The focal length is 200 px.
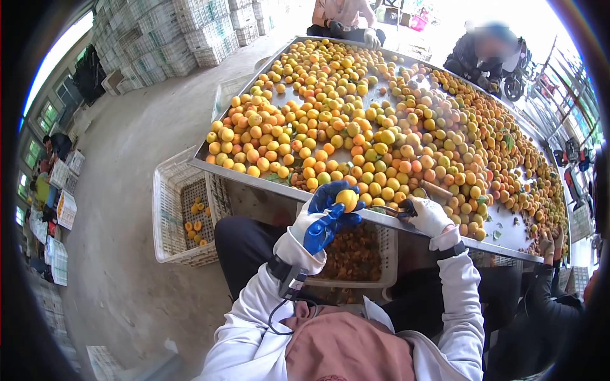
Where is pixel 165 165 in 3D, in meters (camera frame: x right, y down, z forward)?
(-0.778, -0.129, 0.806)

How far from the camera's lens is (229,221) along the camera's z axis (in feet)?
1.475

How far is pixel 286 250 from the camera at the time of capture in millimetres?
349

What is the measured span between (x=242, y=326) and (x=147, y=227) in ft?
3.488

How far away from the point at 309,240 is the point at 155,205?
2.691ft

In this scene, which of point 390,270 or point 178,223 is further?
point 178,223

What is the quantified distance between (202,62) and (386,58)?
1.839 metres

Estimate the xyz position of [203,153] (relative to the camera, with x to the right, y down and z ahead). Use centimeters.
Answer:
(-39.8, -13.3, 62.3)

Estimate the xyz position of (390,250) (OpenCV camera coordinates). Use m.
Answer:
(0.277, 0.215, 0.630)

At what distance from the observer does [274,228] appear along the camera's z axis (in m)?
0.536

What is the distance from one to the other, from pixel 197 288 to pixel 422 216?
40.35 inches

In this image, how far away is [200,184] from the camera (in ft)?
3.361

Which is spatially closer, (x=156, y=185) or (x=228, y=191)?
(x=156, y=185)

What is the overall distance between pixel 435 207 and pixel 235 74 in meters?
1.777

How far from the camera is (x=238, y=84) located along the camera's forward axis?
40.93 inches

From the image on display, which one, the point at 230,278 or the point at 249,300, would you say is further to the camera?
the point at 230,278

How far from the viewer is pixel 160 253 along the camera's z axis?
2.035 ft

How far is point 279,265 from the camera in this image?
0.348m

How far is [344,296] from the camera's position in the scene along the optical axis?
760mm

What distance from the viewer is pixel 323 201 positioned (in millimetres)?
380

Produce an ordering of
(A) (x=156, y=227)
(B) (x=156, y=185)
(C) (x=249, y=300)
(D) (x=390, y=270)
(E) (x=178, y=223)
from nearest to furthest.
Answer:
(C) (x=249, y=300) → (D) (x=390, y=270) → (A) (x=156, y=227) → (B) (x=156, y=185) → (E) (x=178, y=223)

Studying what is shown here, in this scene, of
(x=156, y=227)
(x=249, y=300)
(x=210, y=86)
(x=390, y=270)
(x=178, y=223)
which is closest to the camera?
(x=249, y=300)

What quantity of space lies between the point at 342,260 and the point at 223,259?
0.463m
